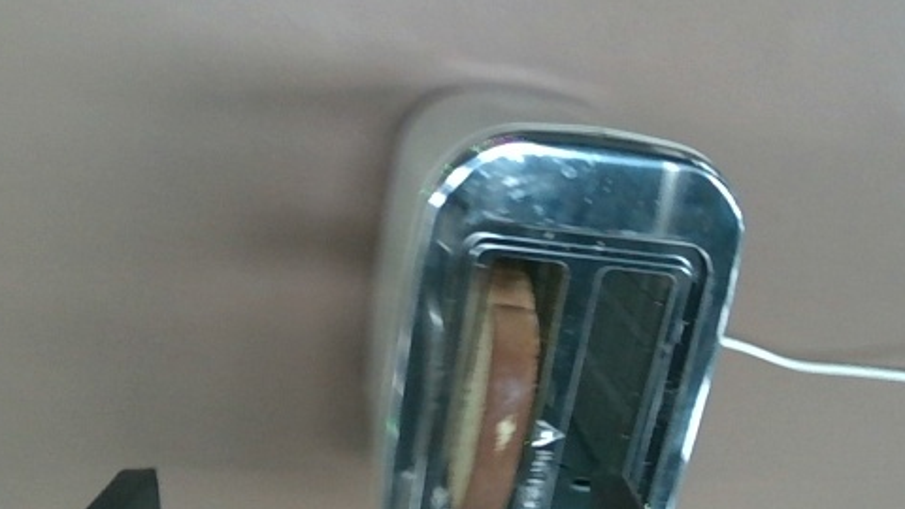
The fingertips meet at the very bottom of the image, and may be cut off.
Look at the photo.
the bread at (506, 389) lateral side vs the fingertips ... Right.
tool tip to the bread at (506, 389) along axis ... 15.4 cm.
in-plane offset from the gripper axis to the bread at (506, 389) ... 4.5 cm to the right, 3.0 cm down.
